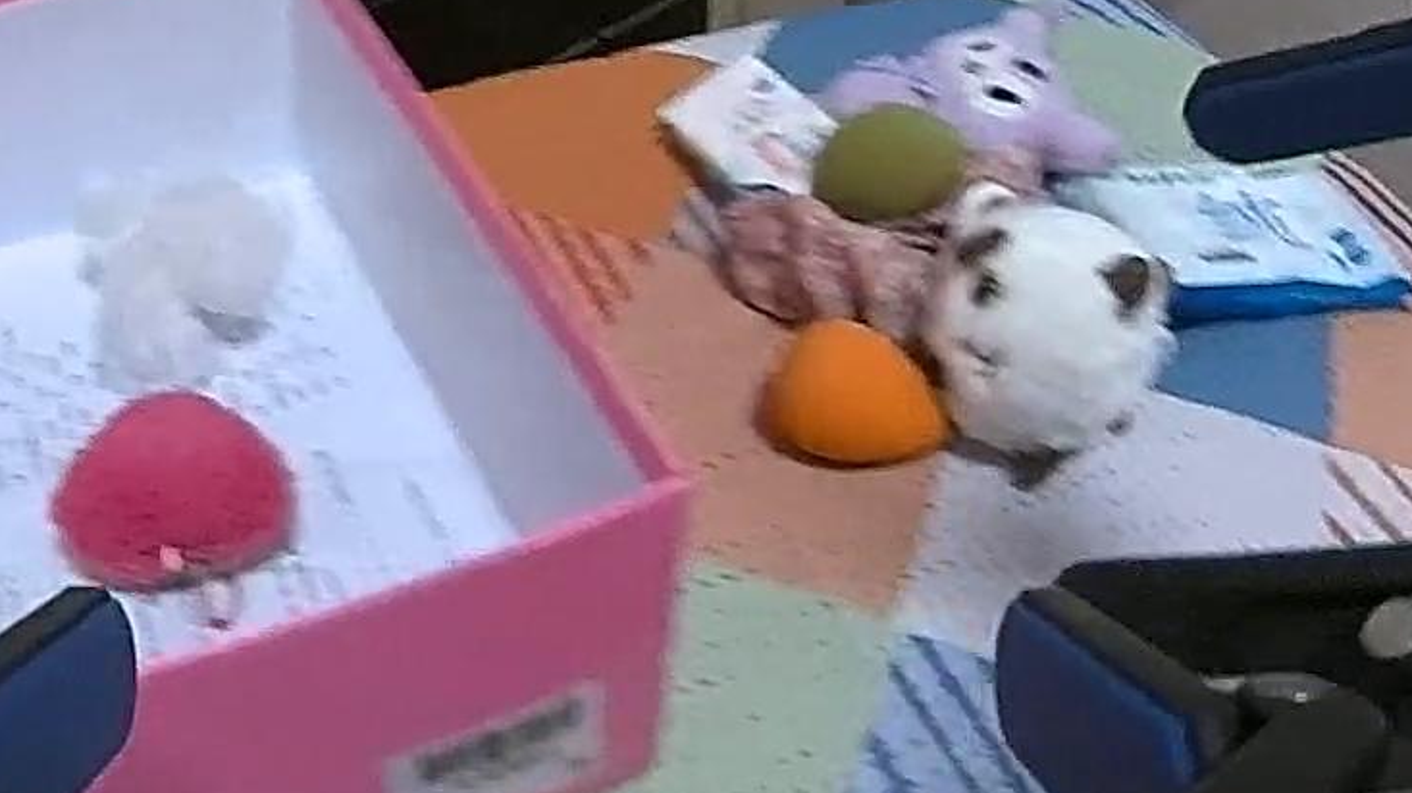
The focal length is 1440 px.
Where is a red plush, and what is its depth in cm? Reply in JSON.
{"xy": [182, 511], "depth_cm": 36.4}
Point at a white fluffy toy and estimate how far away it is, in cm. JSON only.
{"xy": [182, 266], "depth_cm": 43.9}
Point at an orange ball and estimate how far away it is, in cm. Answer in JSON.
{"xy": [852, 391], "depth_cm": 40.3}
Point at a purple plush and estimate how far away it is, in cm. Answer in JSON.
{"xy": [977, 83], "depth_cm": 51.2}
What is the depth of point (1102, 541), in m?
0.391
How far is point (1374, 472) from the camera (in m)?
0.404
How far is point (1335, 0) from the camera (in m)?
1.068
